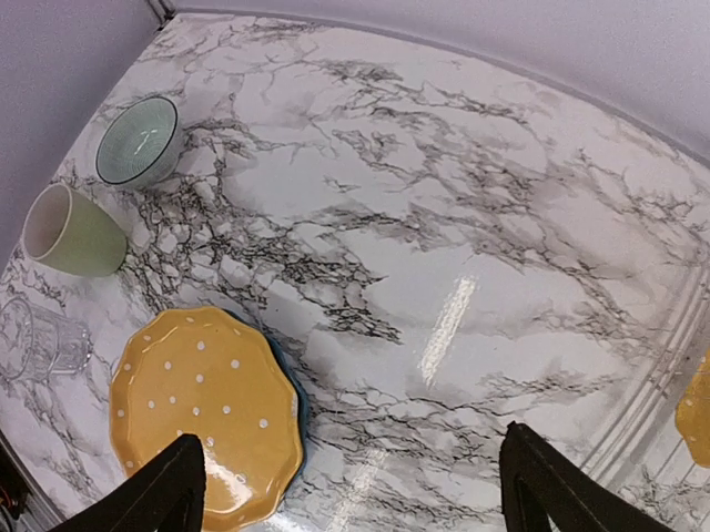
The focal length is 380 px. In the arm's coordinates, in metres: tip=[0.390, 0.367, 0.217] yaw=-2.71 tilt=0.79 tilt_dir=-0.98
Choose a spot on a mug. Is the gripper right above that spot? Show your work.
Mug: at (70, 235)
Spot straight below the gripper: (390, 409)
Gap right in the image ≈ -0.274 m
Gap up in the image ≈ 0.137 m
Image right, in the arm's axes = (cos(yaw), sin(yaw)) = (cos(-2.71), sin(-2.71)) = (-0.908, -0.418)
Image up, in the arm's axes = (-sin(yaw), cos(yaw)) = (0.418, -0.908)
Move = gap right × image right + gap up × image up = -0.274 × (-0.908, -0.418) + 0.137 × (0.418, -0.908) = (0.306, -0.010) m
New position = tip + move = (0.390, 0.367) + (0.306, -0.010) = (0.696, 0.357) m
Length of the move = √(0.306² + (-0.010)²) = 0.306 m
Lined up (within 0.02 m)? 0.306 ≥ 0.02, so no
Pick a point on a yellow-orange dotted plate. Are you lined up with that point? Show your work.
Yellow-orange dotted plate: at (201, 374)
Spot straight below the gripper: (390, 409)
Gap right in the image ≈ -0.154 m
Gap up in the image ≈ 0.027 m
Image right, in the arm's axes = (cos(yaw), sin(yaw)) = (cos(-2.71), sin(-2.71)) = (-0.908, -0.418)
Image up, in the arm's axes = (-sin(yaw), cos(yaw)) = (0.418, -0.908)
Move = gap right × image right + gap up × image up = -0.154 × (-0.908, -0.418) + 0.027 × (0.418, -0.908) = (0.151, 0.040) m
New position = tip + move = (0.390, 0.367) + (0.151, 0.040) = (0.541, 0.407) m
Length of the move = √(0.151² + 0.040²) = 0.156 m
Lined up (within 0.02 m)? 0.156 ≥ 0.02, so no
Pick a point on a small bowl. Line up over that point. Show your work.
Small bowl: at (141, 144)
Spot straight below the gripper: (390, 409)
Gap right in the image ≈ -0.276 m
Gap up in the image ≈ 0.283 m
Image right, in the arm's axes = (cos(yaw), sin(yaw)) = (cos(-2.71), sin(-2.71)) = (-0.908, -0.418)
Image up, in the arm's axes = (-sin(yaw), cos(yaw)) = (0.418, -0.908)
Move = gap right × image right + gap up × image up = -0.276 × (-0.908, -0.418) + 0.283 × (0.418, -0.908) = (0.369, -0.142) m
New position = tip + move = (0.390, 0.367) + (0.369, -0.142) = (0.759, 0.225) m
Length of the move = √(0.369² + (-0.142)²) = 0.395 m
Lined up before moving (within 0.02 m)? 0.395 ≥ 0.02, so no
